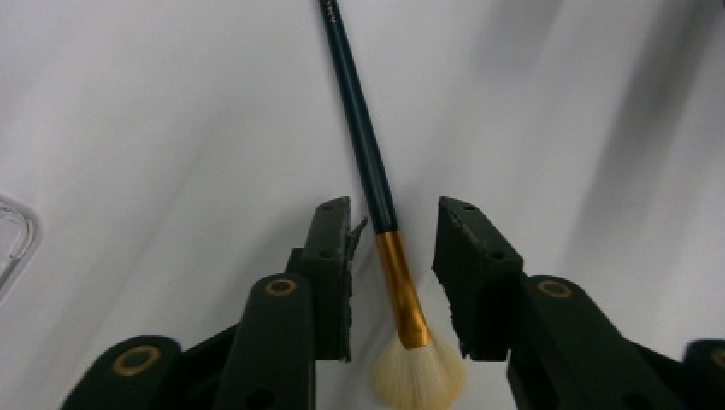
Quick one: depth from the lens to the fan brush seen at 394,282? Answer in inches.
The depth is 4.4 in.
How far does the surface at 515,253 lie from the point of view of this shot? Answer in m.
Its depth is about 0.073 m.
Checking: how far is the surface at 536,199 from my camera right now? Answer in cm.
Maybe 12.8 cm.
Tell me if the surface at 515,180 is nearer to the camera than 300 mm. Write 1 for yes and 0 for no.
1
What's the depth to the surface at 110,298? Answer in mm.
Depth: 111 mm.
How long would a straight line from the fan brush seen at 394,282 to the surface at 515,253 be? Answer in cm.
Just about 4.6 cm.
